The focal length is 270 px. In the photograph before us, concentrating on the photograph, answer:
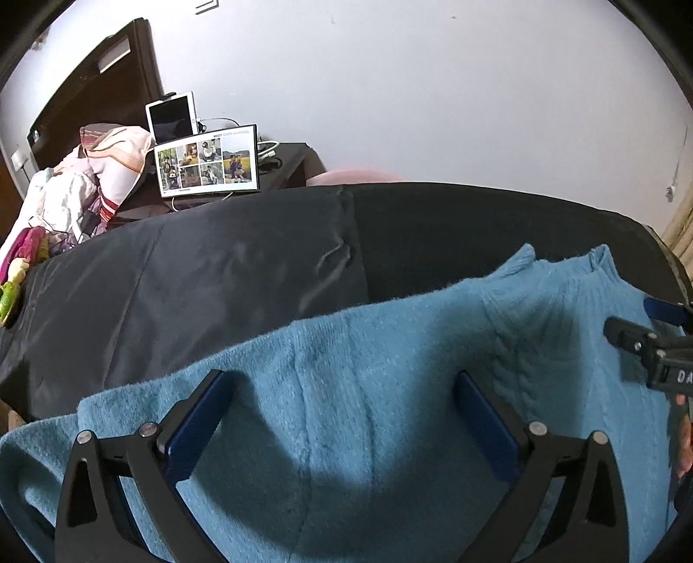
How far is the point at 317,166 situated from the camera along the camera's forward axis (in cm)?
70.4

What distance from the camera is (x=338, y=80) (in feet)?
1.633

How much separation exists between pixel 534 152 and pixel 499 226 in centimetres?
61.0

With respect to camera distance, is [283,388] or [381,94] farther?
[381,94]

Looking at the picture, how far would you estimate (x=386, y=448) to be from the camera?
0.275ft

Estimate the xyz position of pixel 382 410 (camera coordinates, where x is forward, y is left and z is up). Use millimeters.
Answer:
(92, -15, -43)

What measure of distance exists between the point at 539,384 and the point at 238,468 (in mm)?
137

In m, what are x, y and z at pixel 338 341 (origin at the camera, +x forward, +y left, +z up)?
(0.110, 0.001, -0.019)

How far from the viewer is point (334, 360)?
0.345ft

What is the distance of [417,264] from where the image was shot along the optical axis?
15.2 cm

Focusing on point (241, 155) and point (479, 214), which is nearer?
point (479, 214)

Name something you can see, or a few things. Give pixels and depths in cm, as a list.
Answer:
- photo screen (208, 160): 46.2 cm
- blue sweater (346, 389): 9.8 cm

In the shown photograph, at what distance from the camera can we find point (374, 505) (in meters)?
0.074

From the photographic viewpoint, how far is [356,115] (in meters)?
0.572

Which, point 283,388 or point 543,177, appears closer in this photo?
point 283,388

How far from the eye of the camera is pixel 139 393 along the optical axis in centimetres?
9.0

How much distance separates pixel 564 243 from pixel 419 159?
56.8cm

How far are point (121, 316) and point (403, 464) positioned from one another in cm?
18.4
